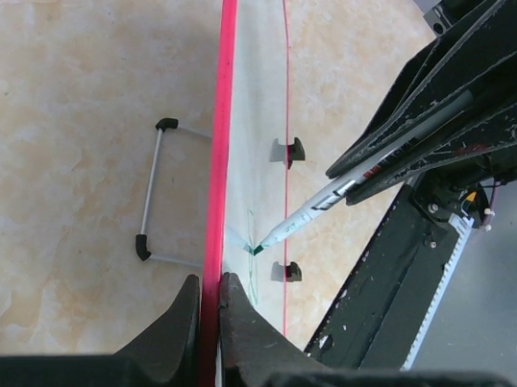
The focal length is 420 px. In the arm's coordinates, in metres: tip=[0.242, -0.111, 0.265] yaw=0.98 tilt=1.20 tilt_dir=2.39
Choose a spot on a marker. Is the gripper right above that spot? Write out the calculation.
Marker: pixel (332, 192)
Going straight down, the gripper lands at: (107, 329)
Error right in the image ~ 0.070 m
Error up in the image ~ 0.052 m
Image right, in the arm's axes = (cos(yaw), sin(yaw)) = (cos(0.98), sin(0.98)) = (0.557, 0.830)
Image up, in the arm's axes = (-sin(yaw), cos(yaw)) = (-0.830, 0.557)
Move = error right * image right + error up * image up = 0.070 * (0.557, 0.830) + 0.052 * (-0.830, 0.557) = (-0.004, 0.087) m
New position = tip + move = (0.242, -0.111) + (-0.004, 0.087) = (0.238, -0.024) m
Length of the move = sqrt((-0.004)**2 + 0.087**2) = 0.087 m
Lined up (within 0.02 m)? 0.087 >= 0.02, so no
